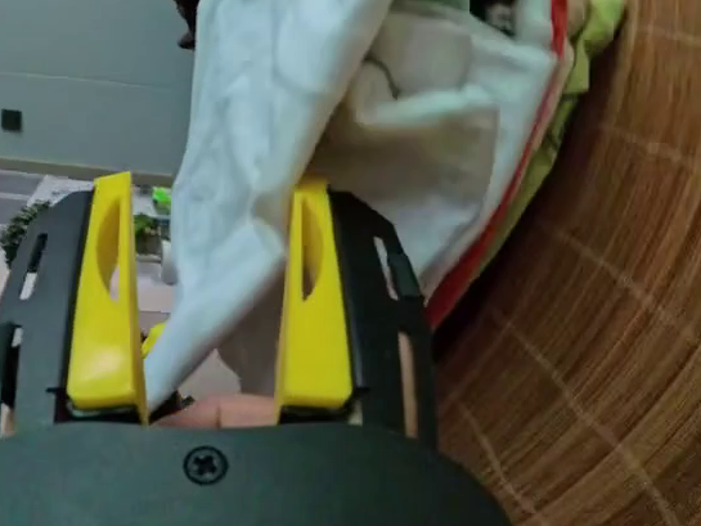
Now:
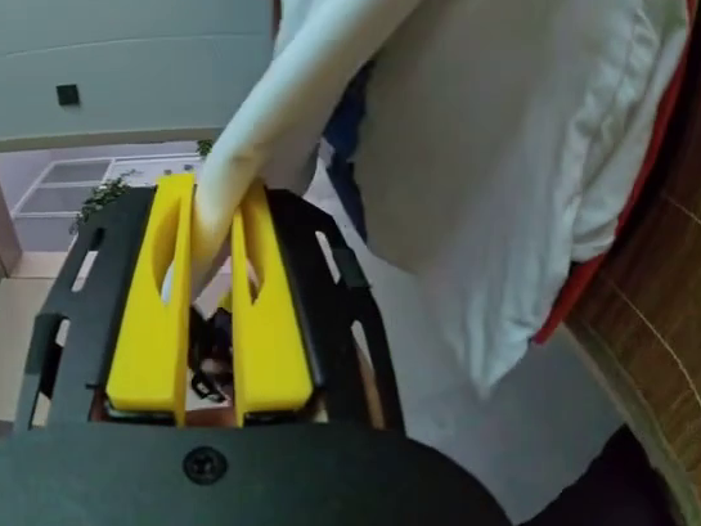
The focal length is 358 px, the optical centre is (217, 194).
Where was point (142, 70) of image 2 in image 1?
[84, 107]
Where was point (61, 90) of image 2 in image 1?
[5, 114]
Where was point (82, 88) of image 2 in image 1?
[26, 115]
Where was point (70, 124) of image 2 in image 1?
[9, 148]
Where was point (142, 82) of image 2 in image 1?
[83, 119]
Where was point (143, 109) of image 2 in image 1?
[80, 145]
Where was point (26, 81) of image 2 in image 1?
out of view
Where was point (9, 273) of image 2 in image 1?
out of view
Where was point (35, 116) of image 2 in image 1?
out of view
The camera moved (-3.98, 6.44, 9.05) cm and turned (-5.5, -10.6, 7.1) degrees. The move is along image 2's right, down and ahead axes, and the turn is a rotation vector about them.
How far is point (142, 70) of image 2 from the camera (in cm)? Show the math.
Same point in image 1: (84, 107)
Lens distortion: too large to triangulate
Estimated depth ≈ 161.2 cm
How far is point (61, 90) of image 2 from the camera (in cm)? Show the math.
Same point in image 1: (5, 114)
Lens distortion: too large to triangulate
Estimated depth ≈ 162.1 cm
